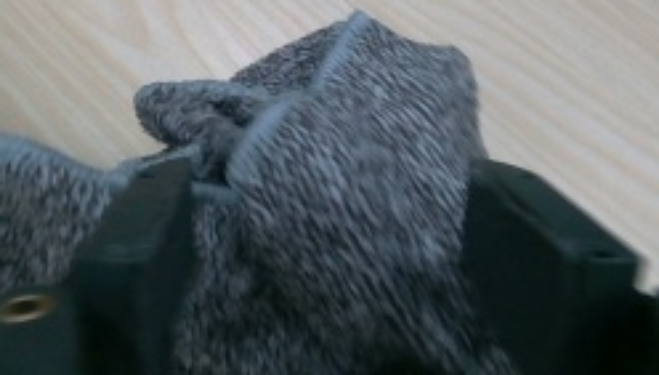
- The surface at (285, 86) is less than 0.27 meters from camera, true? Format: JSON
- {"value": true}
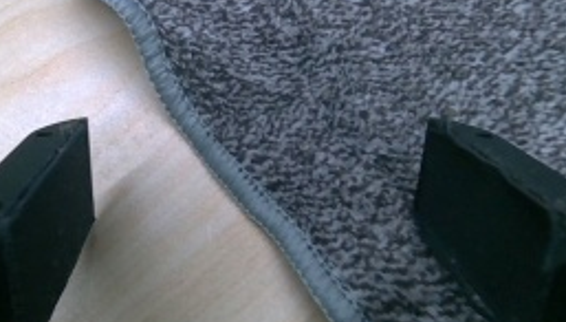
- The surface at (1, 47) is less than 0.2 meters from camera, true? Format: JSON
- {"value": true}
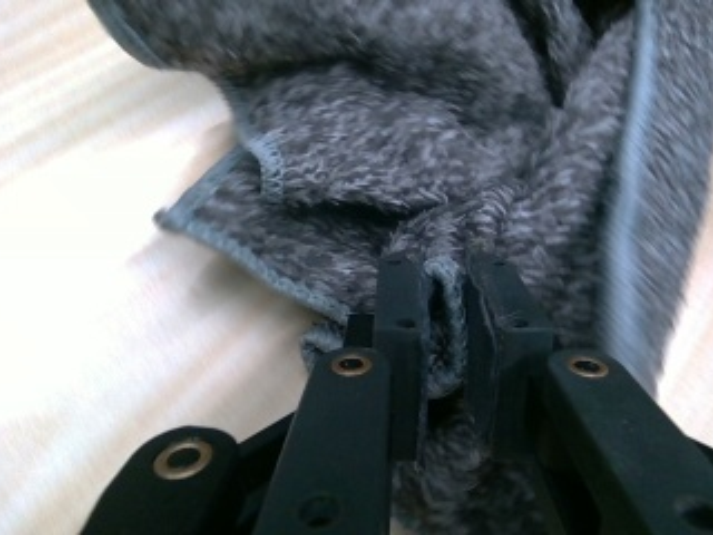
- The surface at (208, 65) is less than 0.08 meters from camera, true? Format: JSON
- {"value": false}
